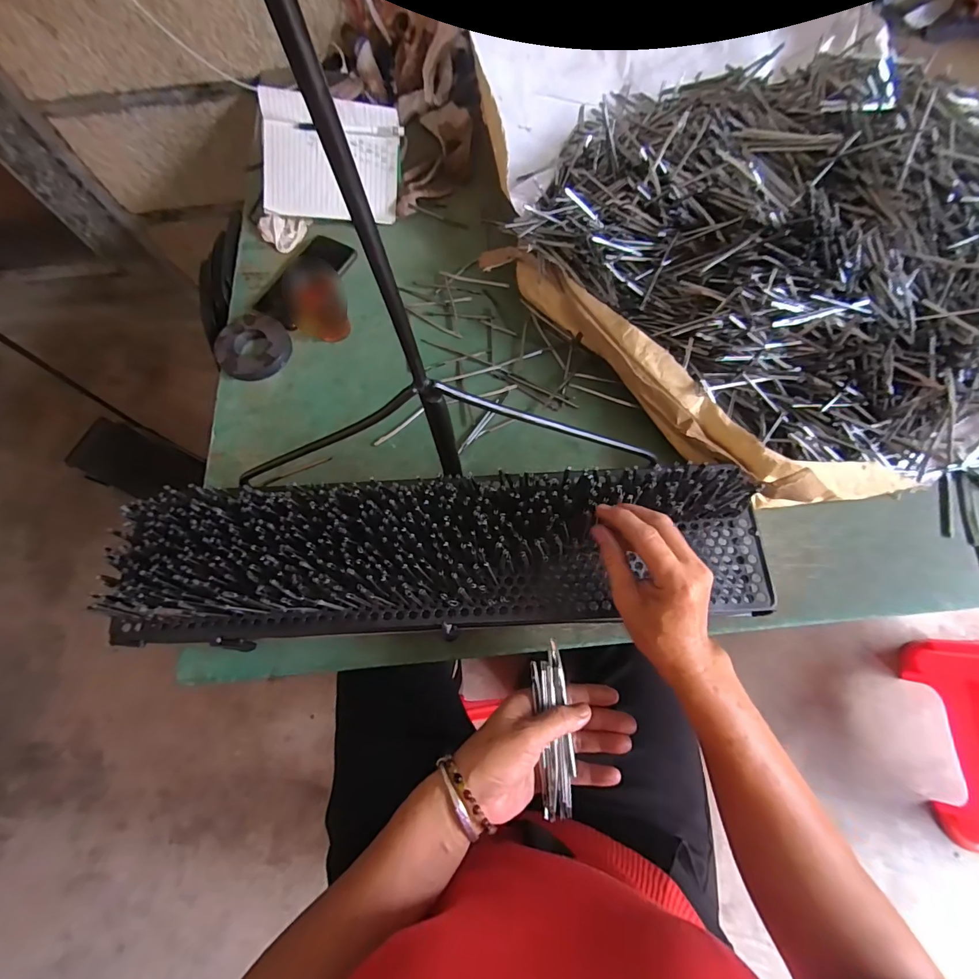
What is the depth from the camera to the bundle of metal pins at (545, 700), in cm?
35.3
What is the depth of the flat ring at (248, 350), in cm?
58.4
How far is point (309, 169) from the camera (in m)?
0.637
